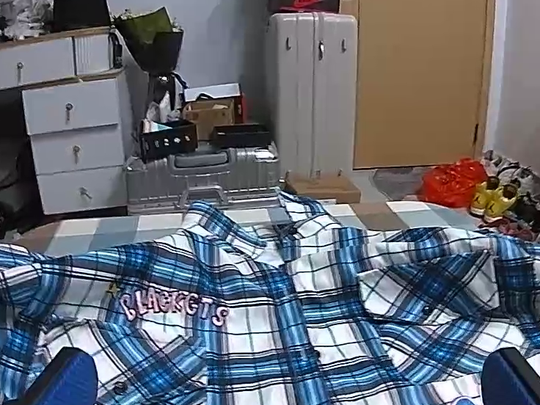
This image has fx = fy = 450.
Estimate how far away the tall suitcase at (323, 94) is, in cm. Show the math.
Real size ≈ 29.2 cm
Edges: (269, 94), (355, 94)
Size in the image = 355 - 269 = 86 px
Depth = focal length · real size / size in the image = 450 · 29.2 / 86 = 152.8 cm
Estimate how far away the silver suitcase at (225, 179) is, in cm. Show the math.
Real size ≈ 45.4 cm
Edges: (127, 188), (280, 174)
Size in the image = √((280 - 127)² + (188 - 174)²) = 154 px
Depth = focal length · real size / size in the image = 450 · 45.4 / 154 = 132.7 cm
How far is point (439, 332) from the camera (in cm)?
38.8
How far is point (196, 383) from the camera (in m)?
0.327
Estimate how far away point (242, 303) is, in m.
0.407
